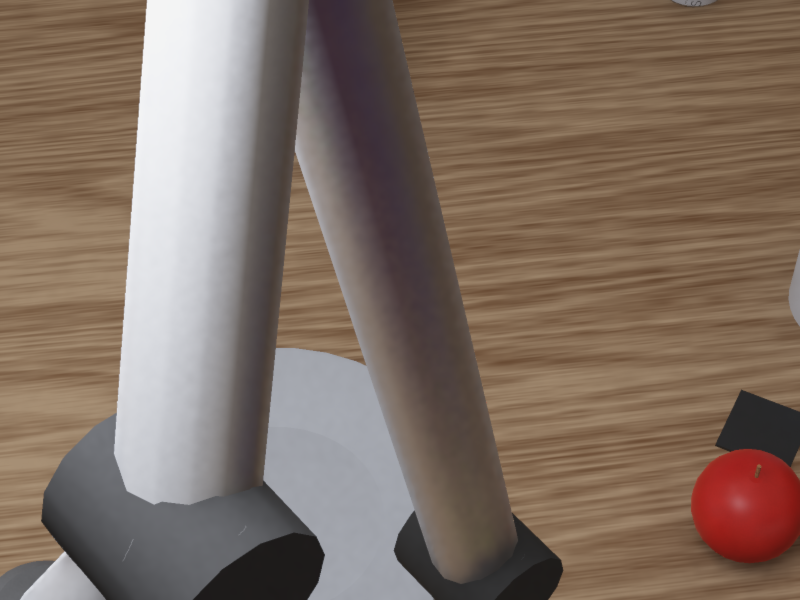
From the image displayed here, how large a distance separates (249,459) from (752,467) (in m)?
0.643

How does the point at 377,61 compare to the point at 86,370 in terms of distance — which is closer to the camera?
the point at 377,61

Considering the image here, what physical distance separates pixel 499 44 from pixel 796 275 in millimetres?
316

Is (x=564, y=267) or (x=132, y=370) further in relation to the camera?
(x=564, y=267)

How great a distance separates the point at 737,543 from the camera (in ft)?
3.634

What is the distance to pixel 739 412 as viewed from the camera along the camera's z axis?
1214 millimetres

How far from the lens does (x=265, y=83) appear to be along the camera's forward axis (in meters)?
0.491

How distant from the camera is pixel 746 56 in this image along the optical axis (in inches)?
56.25

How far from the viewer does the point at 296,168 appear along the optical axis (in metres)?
1.351

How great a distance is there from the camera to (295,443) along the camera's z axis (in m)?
1.193

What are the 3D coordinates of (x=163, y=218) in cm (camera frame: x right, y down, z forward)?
(-6.2, -2.1, 49.9)

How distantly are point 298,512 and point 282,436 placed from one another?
0.058 metres

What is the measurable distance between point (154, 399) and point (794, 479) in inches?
26.83

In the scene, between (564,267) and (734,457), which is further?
(564,267)

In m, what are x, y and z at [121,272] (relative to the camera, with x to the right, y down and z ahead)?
(-0.189, -0.019, 1.287)

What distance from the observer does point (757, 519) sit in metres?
1.100

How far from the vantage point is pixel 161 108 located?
1.619 feet

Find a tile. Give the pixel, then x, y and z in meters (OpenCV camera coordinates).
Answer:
(761,427), at (0.230, 0.081, 1.206)
